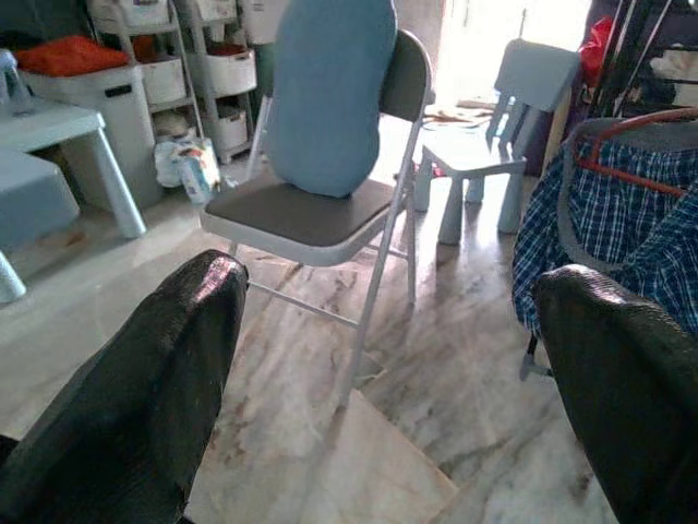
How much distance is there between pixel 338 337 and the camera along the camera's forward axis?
1.140 m

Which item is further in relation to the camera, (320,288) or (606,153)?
(320,288)

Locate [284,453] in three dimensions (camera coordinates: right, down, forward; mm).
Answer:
(-126, 385, 890)

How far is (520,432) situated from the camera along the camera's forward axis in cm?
91.6

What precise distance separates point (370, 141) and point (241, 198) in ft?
0.989

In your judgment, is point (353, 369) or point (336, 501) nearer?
point (336, 501)

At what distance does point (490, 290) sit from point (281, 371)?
642 mm

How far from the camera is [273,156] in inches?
39.10

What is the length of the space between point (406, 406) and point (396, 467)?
142 millimetres

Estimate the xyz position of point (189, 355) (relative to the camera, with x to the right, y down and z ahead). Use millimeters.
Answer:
(-25, 15, 70)

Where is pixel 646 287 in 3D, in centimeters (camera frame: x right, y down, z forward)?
(33.0, 2.7, 48.3)

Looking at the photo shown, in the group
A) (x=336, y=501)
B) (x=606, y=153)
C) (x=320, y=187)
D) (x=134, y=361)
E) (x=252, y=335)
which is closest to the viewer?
(x=134, y=361)

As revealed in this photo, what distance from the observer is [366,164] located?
3.030ft

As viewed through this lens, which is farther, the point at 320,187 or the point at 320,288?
the point at 320,288

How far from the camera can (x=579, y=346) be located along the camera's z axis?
0.275 feet

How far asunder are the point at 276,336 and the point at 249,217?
387 mm

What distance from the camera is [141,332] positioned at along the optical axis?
2.62 inches

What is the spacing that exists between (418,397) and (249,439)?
37.5cm

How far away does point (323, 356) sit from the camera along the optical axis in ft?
3.577

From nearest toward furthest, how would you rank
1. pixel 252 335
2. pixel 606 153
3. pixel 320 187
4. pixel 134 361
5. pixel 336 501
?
pixel 134 361 → pixel 606 153 → pixel 336 501 → pixel 320 187 → pixel 252 335

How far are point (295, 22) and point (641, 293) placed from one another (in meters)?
0.817

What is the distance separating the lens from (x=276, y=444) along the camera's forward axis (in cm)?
90.5

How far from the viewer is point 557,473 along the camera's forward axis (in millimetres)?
849
